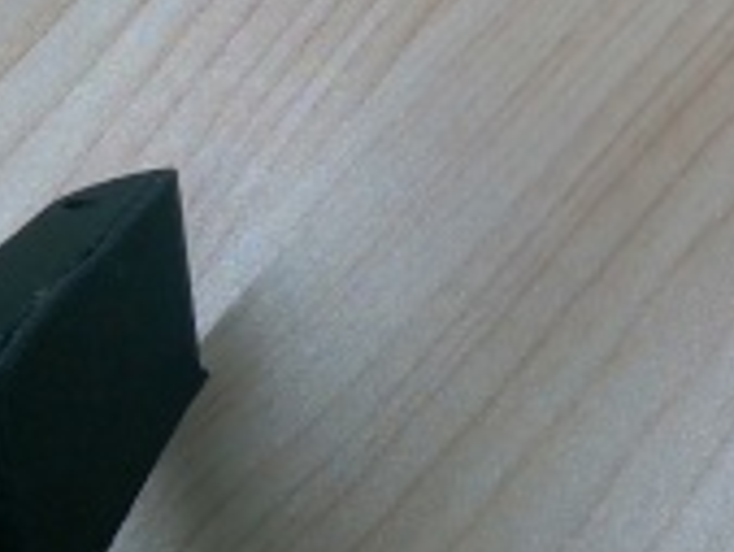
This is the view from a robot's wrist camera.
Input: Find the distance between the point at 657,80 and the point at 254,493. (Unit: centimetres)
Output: 6.7
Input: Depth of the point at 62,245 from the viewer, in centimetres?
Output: 7.9
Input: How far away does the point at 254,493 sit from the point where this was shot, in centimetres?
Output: 9.9
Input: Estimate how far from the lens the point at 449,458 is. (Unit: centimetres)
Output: 9.8
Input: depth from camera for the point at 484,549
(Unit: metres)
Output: 0.094
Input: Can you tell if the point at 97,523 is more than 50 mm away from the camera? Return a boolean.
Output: True
